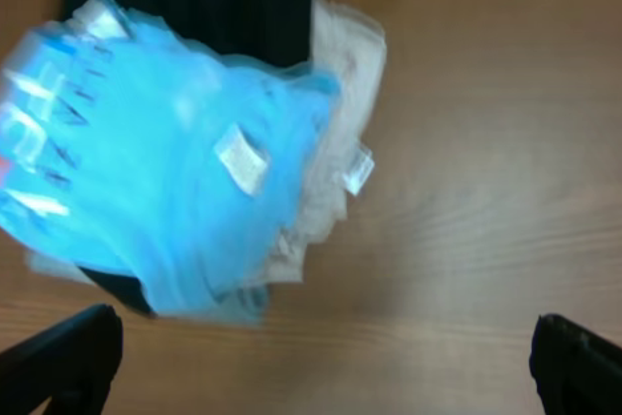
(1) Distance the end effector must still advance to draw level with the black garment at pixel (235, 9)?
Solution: Looks like 296 mm.
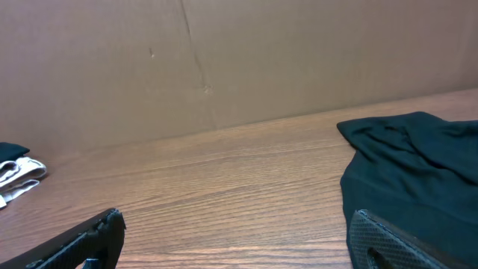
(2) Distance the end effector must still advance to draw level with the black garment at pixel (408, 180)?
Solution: Looks like 206 mm.
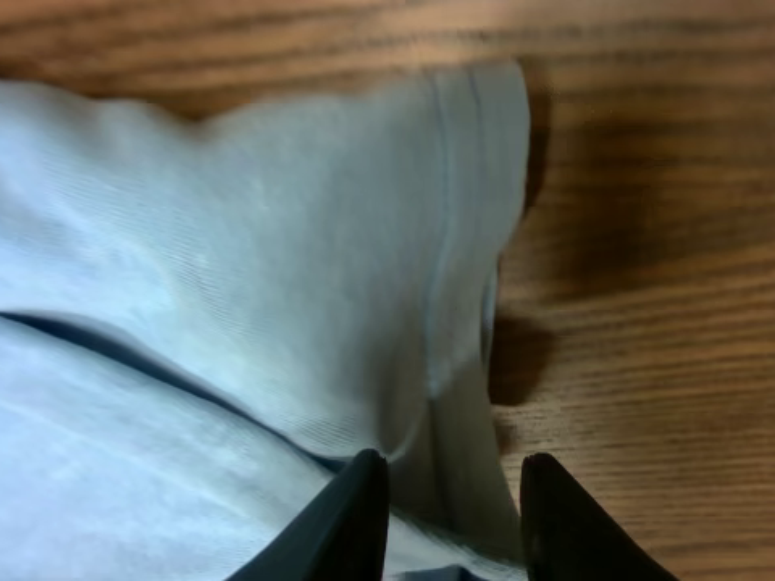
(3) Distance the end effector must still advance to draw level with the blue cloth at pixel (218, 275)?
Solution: Looks like 23 mm.
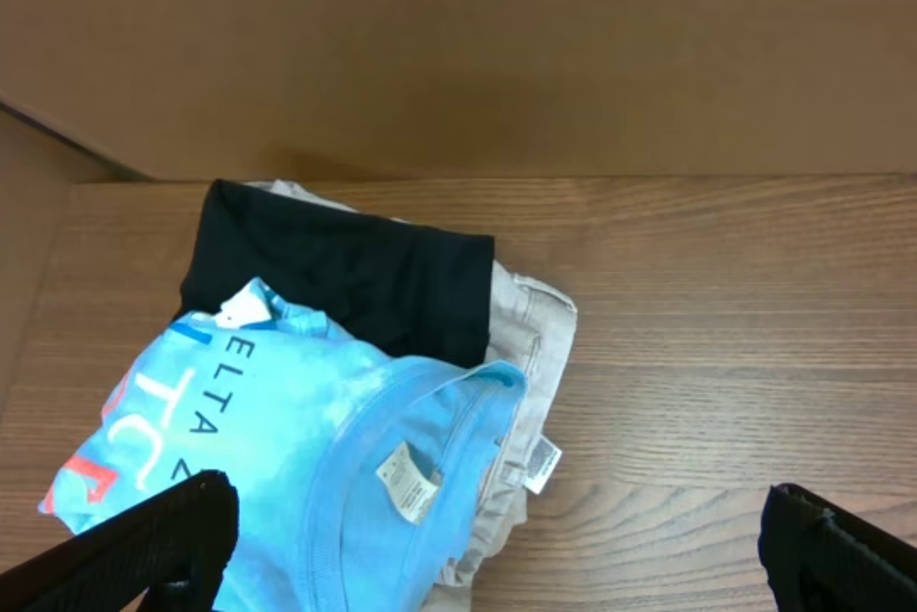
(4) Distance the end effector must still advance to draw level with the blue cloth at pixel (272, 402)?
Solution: Looks like 168 mm.
